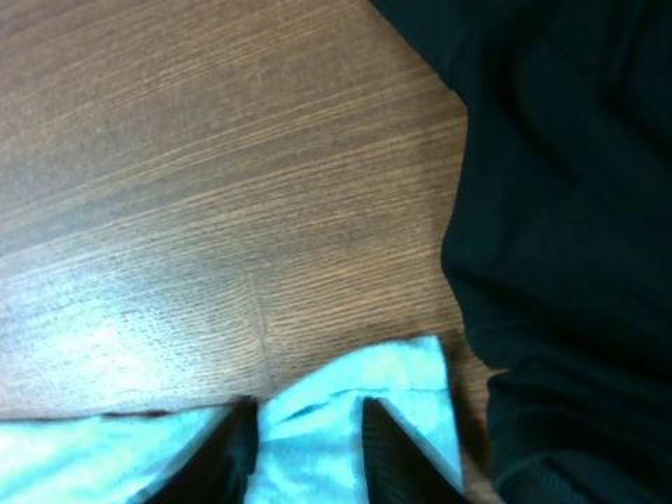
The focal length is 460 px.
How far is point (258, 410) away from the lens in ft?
0.656

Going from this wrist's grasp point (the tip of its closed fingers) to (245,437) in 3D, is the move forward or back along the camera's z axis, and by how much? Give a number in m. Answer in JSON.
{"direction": "back", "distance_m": 0.023}

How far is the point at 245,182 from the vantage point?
21.1cm

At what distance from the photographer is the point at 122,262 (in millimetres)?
222

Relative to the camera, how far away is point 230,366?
0.205 m

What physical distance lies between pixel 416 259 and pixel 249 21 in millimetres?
141

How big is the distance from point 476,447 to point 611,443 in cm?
4.8

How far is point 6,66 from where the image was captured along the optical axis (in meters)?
0.251

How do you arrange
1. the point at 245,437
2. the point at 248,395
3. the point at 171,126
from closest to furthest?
the point at 245,437 < the point at 248,395 < the point at 171,126

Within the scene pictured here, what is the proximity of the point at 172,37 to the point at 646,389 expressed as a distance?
25.2 cm

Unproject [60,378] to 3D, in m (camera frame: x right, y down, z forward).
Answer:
(-0.141, 0.065, 0.224)

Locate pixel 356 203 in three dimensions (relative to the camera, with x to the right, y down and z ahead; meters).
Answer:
(0.008, -0.021, 0.199)

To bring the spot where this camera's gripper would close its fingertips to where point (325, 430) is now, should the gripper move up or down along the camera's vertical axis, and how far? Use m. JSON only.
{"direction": "down", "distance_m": 0.040}

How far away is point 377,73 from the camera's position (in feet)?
0.663

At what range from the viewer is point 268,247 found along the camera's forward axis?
0.675ft

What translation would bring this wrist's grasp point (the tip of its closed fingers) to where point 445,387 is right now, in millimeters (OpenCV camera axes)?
(48, 18, 84)

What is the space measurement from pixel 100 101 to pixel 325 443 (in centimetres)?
20.6

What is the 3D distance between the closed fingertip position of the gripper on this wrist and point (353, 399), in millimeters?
99

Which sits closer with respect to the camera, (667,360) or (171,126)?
(667,360)

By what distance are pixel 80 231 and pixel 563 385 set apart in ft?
0.750

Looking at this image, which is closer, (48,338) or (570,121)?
(570,121)

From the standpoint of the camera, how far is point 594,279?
17.1 cm

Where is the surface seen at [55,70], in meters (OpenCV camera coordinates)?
(-0.157, -0.101, 0.243)

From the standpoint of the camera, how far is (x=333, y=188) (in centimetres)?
20.1

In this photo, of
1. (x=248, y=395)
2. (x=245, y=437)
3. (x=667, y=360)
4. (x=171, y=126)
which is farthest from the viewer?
(x=171, y=126)

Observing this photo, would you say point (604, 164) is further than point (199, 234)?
No

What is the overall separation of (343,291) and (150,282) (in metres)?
0.097
